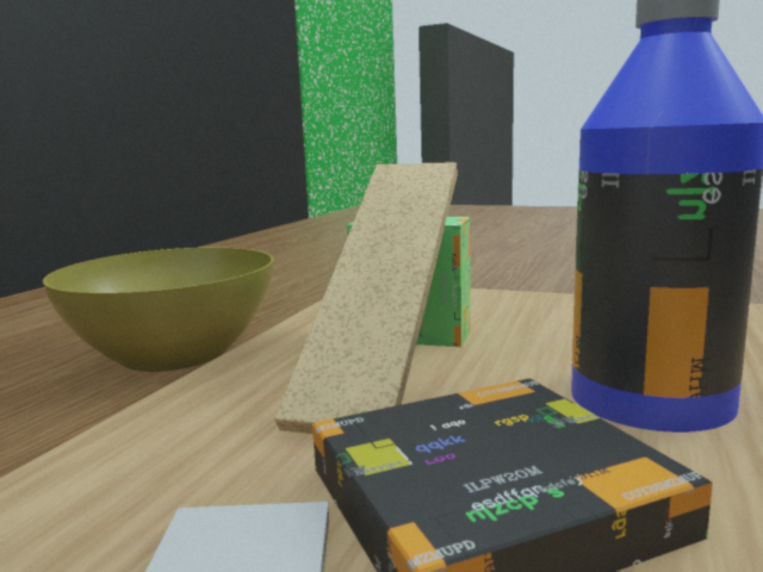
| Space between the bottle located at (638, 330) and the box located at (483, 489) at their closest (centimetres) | 2.8 cm |
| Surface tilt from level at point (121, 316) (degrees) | 72° |
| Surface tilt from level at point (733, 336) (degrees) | 90° |
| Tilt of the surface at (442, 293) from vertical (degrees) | 0° |
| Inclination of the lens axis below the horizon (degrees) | 13° |
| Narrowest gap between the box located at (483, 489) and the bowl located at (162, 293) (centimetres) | 11.3 cm |
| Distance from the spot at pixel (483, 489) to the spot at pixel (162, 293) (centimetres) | 18.9 cm |
